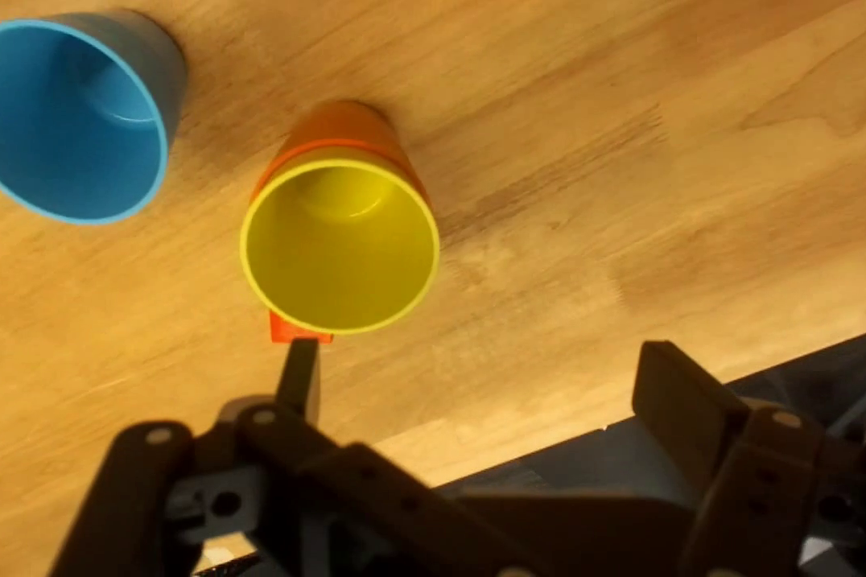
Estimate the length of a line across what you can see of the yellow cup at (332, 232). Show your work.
Physical size ≈ 7.9 cm
Endpoints: (295, 157), (380, 327)
Size in pixels = √((380 − 295)² + (327 − 157)²) = 190 px
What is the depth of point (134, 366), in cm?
40.6
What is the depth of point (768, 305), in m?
0.38
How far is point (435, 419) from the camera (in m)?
0.44
